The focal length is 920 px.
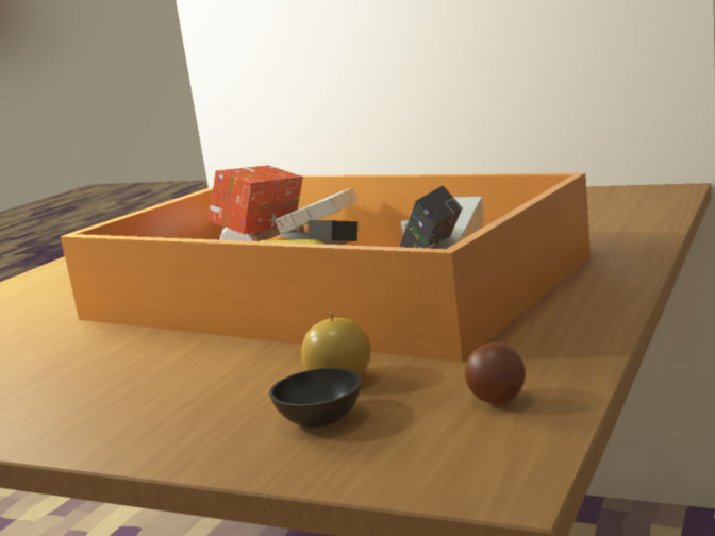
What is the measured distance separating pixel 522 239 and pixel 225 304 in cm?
37.0

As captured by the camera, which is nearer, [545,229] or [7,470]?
[7,470]

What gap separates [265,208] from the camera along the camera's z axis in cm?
134.9

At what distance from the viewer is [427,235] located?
1088mm

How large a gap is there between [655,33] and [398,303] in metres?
0.899

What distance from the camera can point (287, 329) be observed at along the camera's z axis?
1093mm

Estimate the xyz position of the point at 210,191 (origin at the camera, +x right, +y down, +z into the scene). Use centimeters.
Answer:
(-23.6, -12.2, 149.2)

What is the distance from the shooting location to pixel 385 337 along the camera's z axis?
1017 mm

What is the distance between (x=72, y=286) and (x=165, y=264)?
190mm

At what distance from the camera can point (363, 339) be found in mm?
937

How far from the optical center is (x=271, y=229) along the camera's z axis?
4.664 ft

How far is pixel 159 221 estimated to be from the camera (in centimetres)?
140.3

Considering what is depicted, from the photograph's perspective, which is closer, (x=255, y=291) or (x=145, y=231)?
(x=255, y=291)

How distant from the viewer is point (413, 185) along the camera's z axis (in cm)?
139.7

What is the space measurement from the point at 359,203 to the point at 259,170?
0.568ft

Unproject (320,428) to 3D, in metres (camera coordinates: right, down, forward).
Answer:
(-0.034, 0.149, 0.860)

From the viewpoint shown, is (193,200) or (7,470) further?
(193,200)

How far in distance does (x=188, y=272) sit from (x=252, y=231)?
7.93 inches

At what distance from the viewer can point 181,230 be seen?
144.3cm

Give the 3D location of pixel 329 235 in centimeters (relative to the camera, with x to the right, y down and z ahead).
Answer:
(-3.6, -4.1, 118.2)

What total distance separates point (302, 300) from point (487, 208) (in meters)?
0.391

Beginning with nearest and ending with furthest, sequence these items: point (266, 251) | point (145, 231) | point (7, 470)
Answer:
point (7, 470), point (266, 251), point (145, 231)

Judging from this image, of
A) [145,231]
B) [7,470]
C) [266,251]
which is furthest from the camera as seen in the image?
[145,231]
